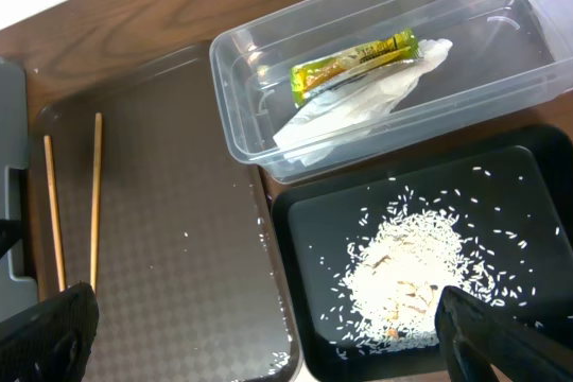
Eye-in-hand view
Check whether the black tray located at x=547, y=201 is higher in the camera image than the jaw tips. yes
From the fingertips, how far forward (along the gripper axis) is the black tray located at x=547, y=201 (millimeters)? ~218 mm
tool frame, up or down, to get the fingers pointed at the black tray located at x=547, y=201 down
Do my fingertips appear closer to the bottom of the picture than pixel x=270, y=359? no
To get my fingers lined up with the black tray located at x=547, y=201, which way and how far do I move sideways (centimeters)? right 26.7 cm
